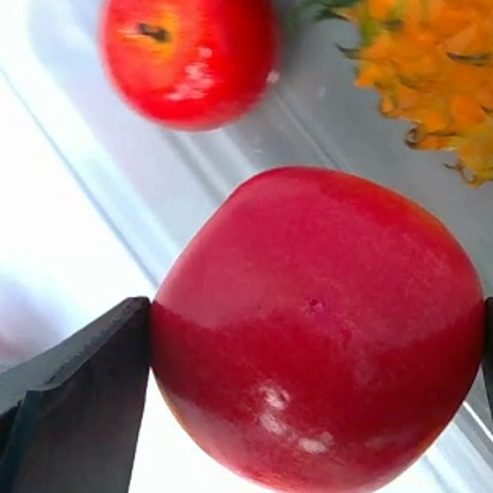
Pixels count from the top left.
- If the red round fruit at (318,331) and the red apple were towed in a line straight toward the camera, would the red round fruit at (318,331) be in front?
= yes
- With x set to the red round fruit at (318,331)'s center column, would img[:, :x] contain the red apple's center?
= yes
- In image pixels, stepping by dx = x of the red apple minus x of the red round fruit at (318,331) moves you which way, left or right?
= left
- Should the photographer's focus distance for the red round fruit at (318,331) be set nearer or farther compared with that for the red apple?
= nearer
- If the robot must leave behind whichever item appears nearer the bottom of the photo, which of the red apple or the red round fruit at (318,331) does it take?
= the red apple
